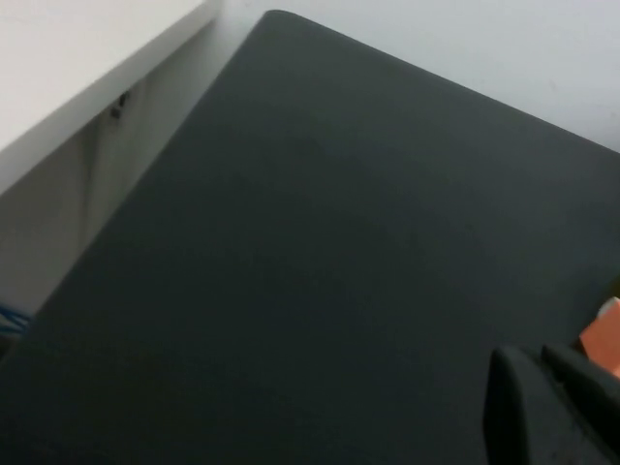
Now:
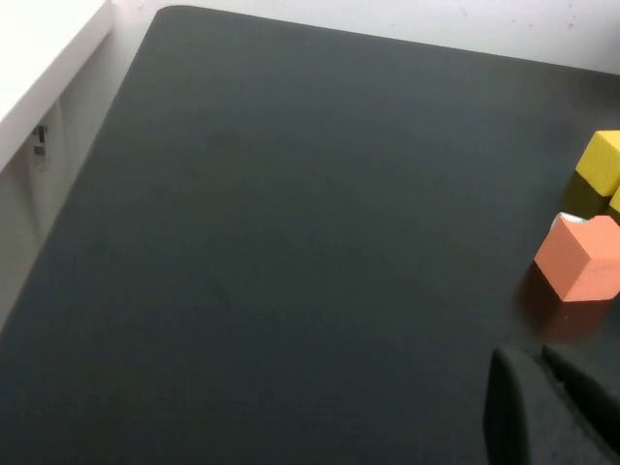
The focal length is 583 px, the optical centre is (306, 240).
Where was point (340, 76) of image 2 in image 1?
[425, 115]
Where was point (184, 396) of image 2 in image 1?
[233, 375]
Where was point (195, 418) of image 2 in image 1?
[240, 398]
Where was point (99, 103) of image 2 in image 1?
[183, 83]
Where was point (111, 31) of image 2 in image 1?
[215, 19]
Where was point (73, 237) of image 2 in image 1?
[154, 197]
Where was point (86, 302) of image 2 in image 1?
[157, 261]
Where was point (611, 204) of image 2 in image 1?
out of view
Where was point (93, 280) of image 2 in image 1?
[167, 242]
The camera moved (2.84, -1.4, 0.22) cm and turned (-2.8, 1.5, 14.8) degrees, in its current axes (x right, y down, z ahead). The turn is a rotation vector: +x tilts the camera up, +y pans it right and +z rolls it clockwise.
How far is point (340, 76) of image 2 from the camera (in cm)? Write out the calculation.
Same point in image 1: (425, 115)
Lens distortion: small
Without the rotation = (425, 115) rotated by (2.8, -1.5, -14.8) degrees = (371, 61)
Shift in x = 371 − 340 = 31 px
Pixels from centre = 371 − 306 = 65 px
Depth = (focal length × move right − pixels from centre × move ahead) / shift = (583 × 2.84 − 65 × 0.22) / 31 = (1655.72 − 14.3) / 31 = 1641.42 / 31 = 52.9 cm
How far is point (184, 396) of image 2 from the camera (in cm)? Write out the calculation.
Same point in image 1: (233, 375)
Lens distortion: small
Without the rotation = (233, 375) rotated by (2.8, -1.5, -14.8) degrees = (252, 362)
Shift in x = 252 − 184 = 68 px
Pixels from centre = 252 − 306 = -54 px
Depth = (focal length × move right − pixels from centre × move ahead) / shift = (583 × 2.84 − (-54) × 0.22) / 68 = (1655.72 − (-11.88)) / 68 = 1667.6 / 68 = 24.5 cm
